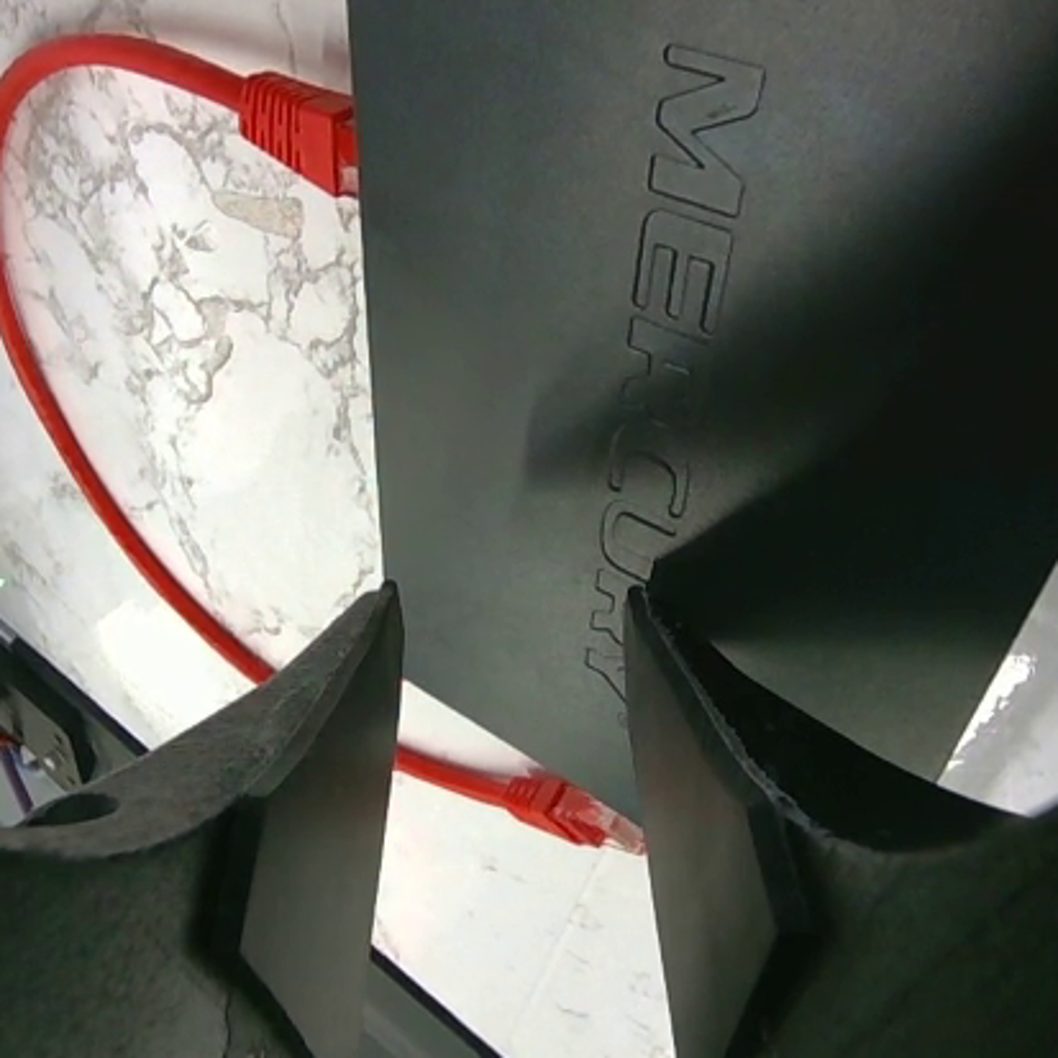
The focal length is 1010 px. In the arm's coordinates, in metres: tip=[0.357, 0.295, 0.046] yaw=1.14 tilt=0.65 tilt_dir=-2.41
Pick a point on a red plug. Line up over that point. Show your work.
Red plug: pixel (298, 121)
Spot straight below the gripper: (554, 572)
Gap right in the picture ≈ -0.054 m
Gap up in the picture ≈ 0.059 m
Picture right, in the arm's axes = (cos(yaw), sin(yaw)) = (cos(1.14), sin(1.14)) = (0.418, 0.909)
Picture up, in the arm's axes = (-sin(yaw), cos(yaw)) = (-0.909, 0.418)
Move = gap right × picture right + gap up × picture up = -0.054 × (0.418, 0.909) + 0.059 × (-0.909, 0.418) = (-0.076, -0.024) m
New position = tip + move = (0.357, 0.295) + (-0.076, -0.024) = (0.281, 0.271) m
Length of the move = √((-0.076)² + (-0.024)²) = 0.080 m
Already lined up (within 0.02 m)? 0.080 ≥ 0.02, so no
